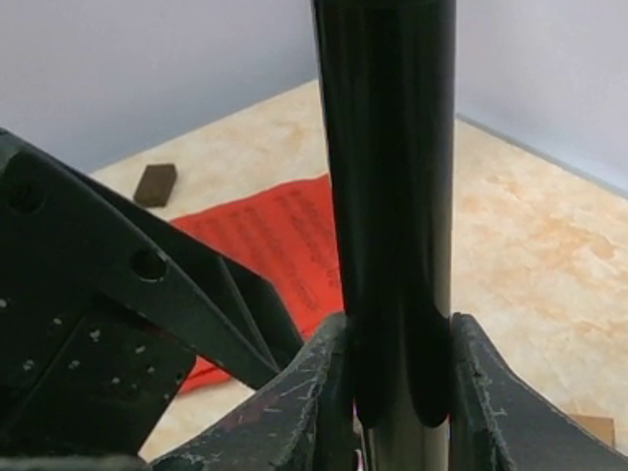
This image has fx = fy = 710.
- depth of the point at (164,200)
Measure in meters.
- 0.746 meters
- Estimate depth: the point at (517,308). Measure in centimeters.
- 57.4 centimeters
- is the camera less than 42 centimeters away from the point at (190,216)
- No
